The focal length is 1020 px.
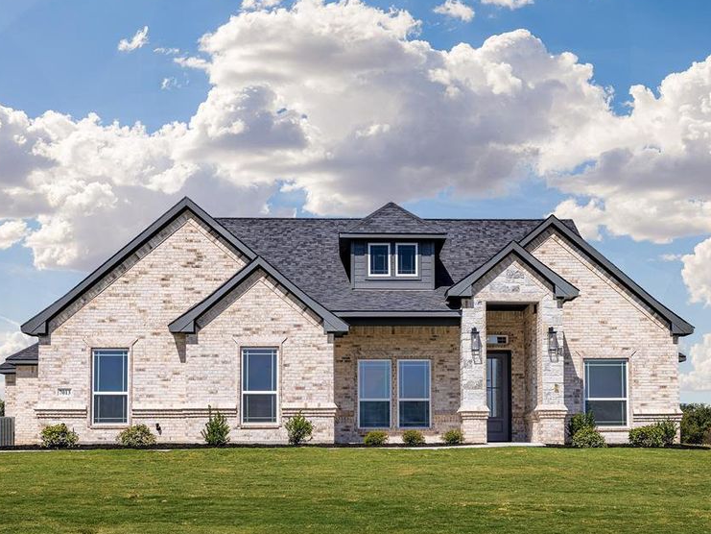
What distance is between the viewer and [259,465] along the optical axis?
2398 cm

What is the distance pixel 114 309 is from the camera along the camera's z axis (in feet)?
102

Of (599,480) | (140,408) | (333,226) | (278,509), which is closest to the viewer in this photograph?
(278,509)

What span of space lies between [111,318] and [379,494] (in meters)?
13.8

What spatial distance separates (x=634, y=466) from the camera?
82.5 ft

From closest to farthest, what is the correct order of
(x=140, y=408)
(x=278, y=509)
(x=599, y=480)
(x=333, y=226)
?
(x=278, y=509) < (x=599, y=480) < (x=140, y=408) < (x=333, y=226)

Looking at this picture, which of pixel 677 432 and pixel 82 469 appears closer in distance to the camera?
pixel 82 469

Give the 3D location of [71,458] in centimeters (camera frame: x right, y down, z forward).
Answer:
(-716, 482, 2549)

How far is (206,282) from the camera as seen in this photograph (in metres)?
31.7

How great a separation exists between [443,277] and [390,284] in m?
1.92

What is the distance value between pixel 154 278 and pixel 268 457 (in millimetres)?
8659

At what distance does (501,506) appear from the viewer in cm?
1896

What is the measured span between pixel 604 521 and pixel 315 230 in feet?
65.7

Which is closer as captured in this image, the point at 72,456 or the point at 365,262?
the point at 72,456

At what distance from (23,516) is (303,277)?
54.7 ft

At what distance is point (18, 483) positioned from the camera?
21.6 m

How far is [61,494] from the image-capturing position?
20.1m

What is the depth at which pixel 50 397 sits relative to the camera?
100 ft

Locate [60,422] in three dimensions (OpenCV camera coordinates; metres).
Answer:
(-8.85, 4.66, 30.40)

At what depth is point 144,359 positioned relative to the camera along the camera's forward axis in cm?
3061

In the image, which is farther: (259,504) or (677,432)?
(677,432)

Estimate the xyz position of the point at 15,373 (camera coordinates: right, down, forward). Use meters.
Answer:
(-12.12, 3.78, 36.11)

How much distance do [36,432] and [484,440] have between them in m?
13.6
